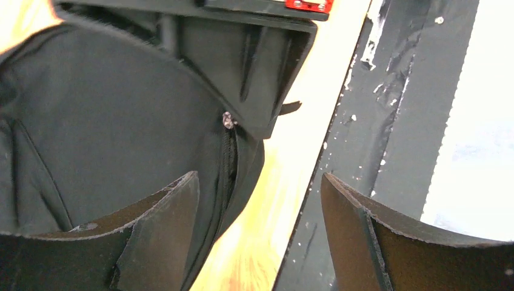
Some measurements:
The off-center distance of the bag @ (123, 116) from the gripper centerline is 146 millimetres to the left.
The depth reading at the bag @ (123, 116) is 278 millimetres.
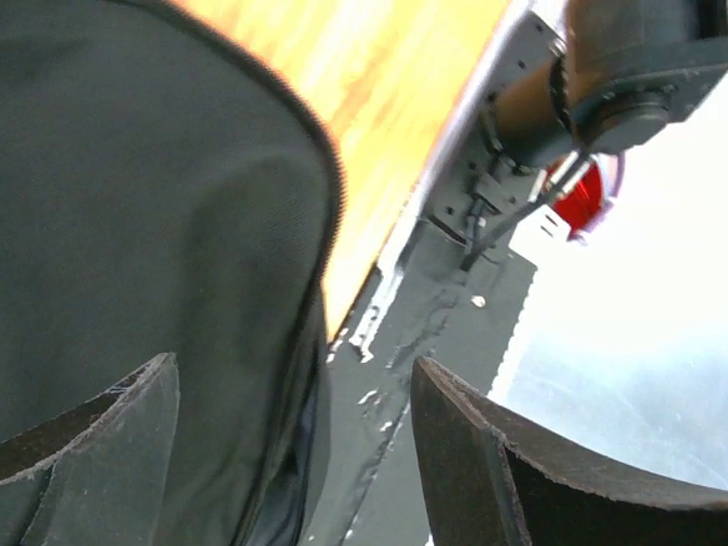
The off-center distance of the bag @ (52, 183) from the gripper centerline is 97 millimetres to the left.
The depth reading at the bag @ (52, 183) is 215 millimetres.
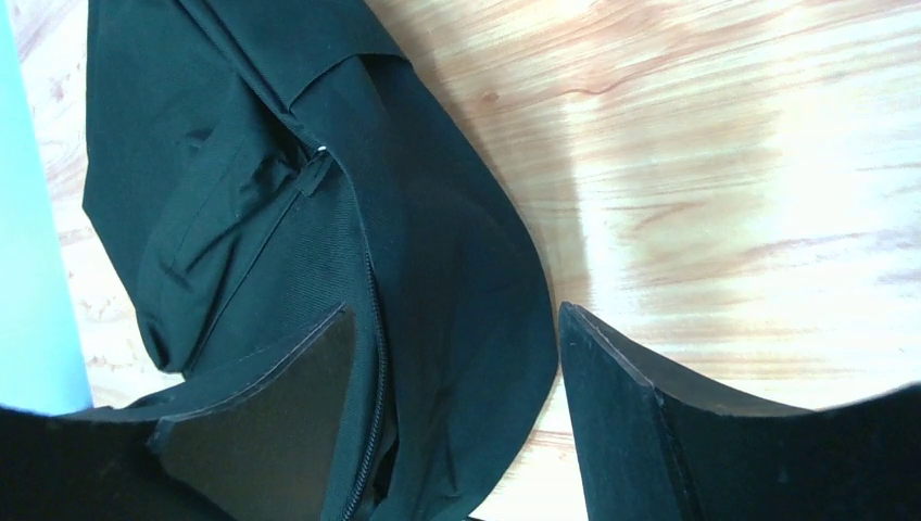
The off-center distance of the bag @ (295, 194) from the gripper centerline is 79 millimetres to the left.
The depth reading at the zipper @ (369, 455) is 180 millimetres.
